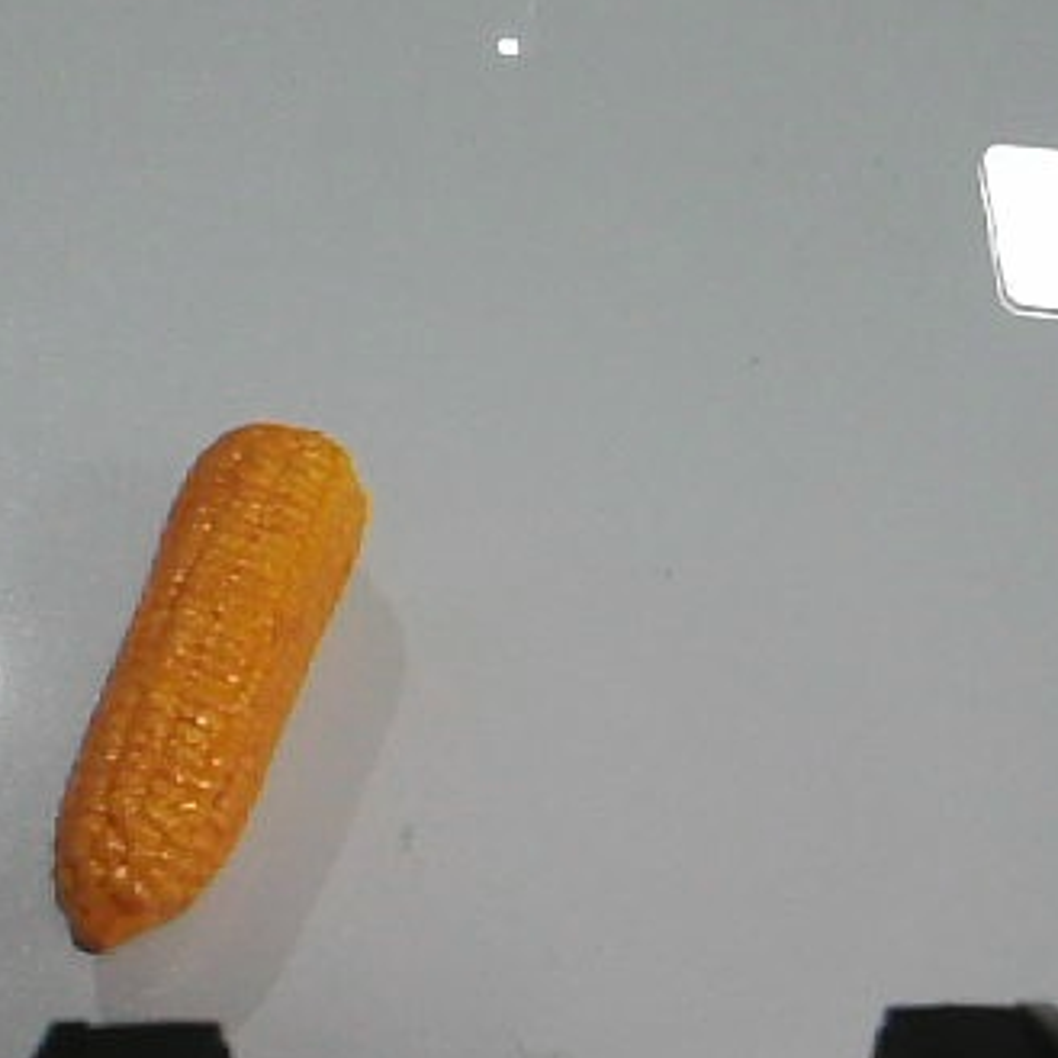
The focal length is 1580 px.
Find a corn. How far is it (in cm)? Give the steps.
Pixel: (265, 516)
Opposite edges: (97, 950), (304, 433)
Span in the image = sqrt((304 - 97)**2 + (950 - 433)**2) = 557 px
Real span ~ 12.9 cm
Distance from the camera = focal length * real span / span in the image = 1580 * 12.9 / 557 = 36.6 cm
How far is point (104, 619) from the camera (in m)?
0.398
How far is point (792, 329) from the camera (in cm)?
47.5
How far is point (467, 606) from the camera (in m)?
0.412
